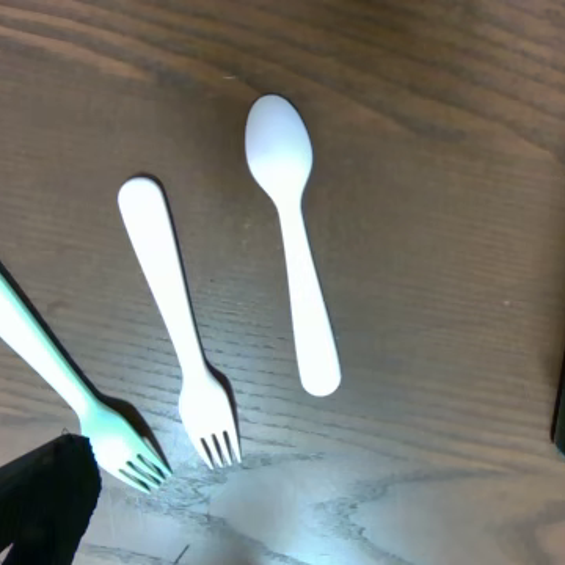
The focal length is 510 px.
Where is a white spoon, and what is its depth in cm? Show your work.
Pixel: (291, 236)
Edges: (265, 96), (336, 388)
Size in the image = √((336 - 265)² + (388 - 96)²) = 301 px
True size ≈ 16.0 cm
Depth = focal length · true size / size in the image = 510 · 16.0 / 301 = 27.1 cm
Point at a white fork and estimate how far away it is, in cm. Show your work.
Pixel: (174, 314)
Edges: (138, 178), (221, 464)
Size in the image = √((221 - 138)² + (464 - 178)²) = 298 px
True size ≈ 15.9 cm
Depth = focal length · true size / size in the image = 510 · 15.9 / 298 = 27.2 cm
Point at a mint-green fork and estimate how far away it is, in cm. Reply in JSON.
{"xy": [41, 361], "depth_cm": 26.2}
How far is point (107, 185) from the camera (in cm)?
26.0
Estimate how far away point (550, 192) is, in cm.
28.9
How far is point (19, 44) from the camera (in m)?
0.25
